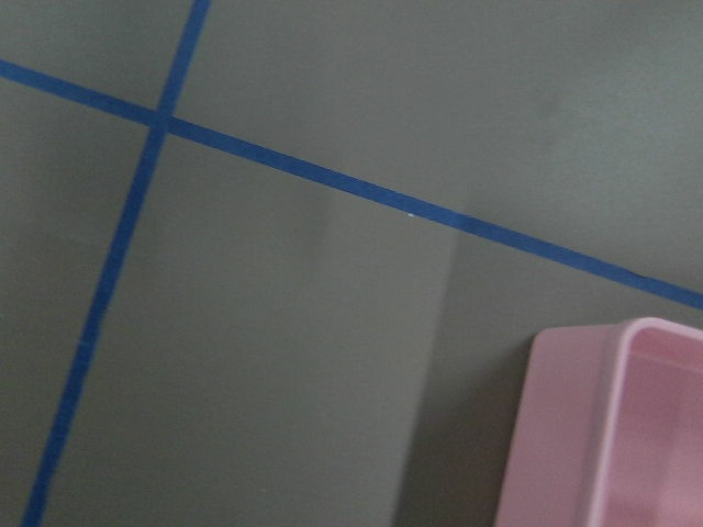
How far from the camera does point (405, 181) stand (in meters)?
0.314

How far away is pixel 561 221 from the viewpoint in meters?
0.321

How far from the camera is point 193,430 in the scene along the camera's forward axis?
11.69 inches

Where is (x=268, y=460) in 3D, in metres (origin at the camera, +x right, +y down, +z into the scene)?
(-0.049, 0.114, 0.299)

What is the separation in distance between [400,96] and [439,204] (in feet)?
0.236

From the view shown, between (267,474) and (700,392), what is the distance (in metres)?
0.271

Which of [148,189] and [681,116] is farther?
[681,116]

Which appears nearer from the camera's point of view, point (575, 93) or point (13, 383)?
point (13, 383)

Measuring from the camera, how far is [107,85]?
30.3 cm

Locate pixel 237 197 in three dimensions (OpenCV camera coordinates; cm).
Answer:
(-6.8, -4.1, 30.6)

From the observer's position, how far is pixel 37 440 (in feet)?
0.951

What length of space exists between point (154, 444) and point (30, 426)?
71mm

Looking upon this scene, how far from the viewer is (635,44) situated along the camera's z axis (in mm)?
331

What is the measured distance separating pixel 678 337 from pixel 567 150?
14.6 cm

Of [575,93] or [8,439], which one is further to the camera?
[575,93]

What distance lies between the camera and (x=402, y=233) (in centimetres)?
31.2

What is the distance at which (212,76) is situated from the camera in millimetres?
308

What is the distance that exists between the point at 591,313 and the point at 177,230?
259 millimetres

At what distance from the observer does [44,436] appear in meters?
0.290

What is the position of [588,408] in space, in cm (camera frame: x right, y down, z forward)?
(10.7, 6.5, 22.9)

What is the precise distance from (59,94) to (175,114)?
0.068 metres
